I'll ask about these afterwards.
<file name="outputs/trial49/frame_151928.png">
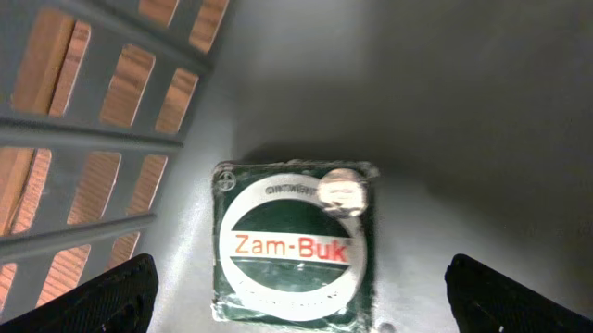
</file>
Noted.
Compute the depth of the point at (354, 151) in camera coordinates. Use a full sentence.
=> In this image, the depth of the point at (354, 151) is roughly 12.6 centimeters.
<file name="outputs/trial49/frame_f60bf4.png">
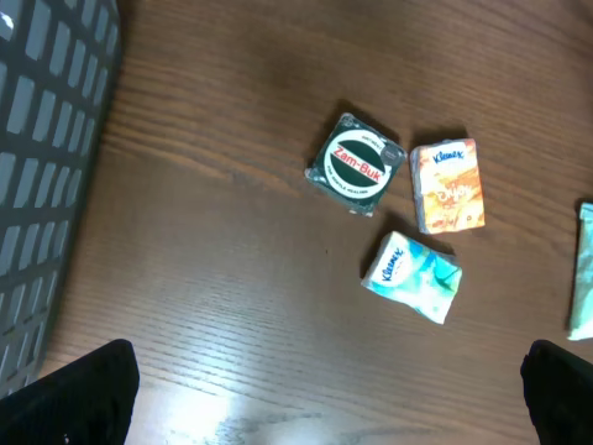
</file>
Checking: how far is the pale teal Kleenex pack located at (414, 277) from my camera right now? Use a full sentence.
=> The pale teal Kleenex pack located at (414, 277) is at a depth of 31.6 centimeters.
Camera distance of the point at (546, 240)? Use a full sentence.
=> The range from the camera to the point at (546, 240) is 35.8 centimeters.
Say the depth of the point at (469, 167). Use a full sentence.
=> The z-distance from the camera to the point at (469, 167) is 32.1 centimeters.
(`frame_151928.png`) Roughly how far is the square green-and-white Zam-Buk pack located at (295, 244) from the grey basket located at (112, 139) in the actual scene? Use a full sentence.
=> A straight line from the square green-and-white Zam-Buk pack located at (295, 244) to the grey basket located at (112, 139) would be 7.0 centimeters long.
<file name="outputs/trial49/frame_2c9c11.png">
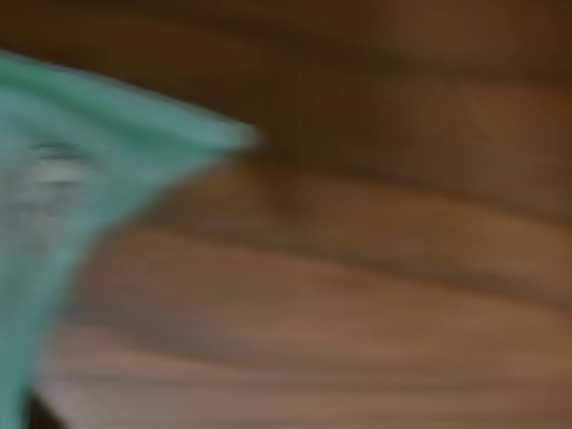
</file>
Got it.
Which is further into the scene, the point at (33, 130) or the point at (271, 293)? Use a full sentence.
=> Of the point at (33, 130) and the point at (271, 293), the more remote from the camera is the point at (271, 293).
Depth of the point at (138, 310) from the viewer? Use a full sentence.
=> The camera is separated from the point at (138, 310) by 12.8 centimeters.
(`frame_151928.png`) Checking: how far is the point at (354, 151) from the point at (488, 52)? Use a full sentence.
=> As the crow flies, the point at (354, 151) to the point at (488, 52) is 6.3 centimeters.
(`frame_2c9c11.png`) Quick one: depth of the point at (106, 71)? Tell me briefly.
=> The scene depth at the point at (106, 71) is 12.0 centimeters.
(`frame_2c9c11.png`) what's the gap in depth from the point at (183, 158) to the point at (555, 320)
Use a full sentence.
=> Taking the point at (183, 158) as the reference, the point at (555, 320) is farther away by 3.7 centimeters.
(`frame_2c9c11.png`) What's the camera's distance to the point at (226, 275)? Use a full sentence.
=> The photo places the point at (226, 275) at a depth of 13.3 centimeters.
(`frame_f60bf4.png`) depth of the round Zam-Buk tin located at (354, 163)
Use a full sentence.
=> The range from the camera to the round Zam-Buk tin located at (354, 163) is 32.1 centimeters.
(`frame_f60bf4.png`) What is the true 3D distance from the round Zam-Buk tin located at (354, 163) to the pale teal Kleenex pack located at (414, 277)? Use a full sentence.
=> The round Zam-Buk tin located at (354, 163) and the pale teal Kleenex pack located at (414, 277) are 10.3 centimeters apart.
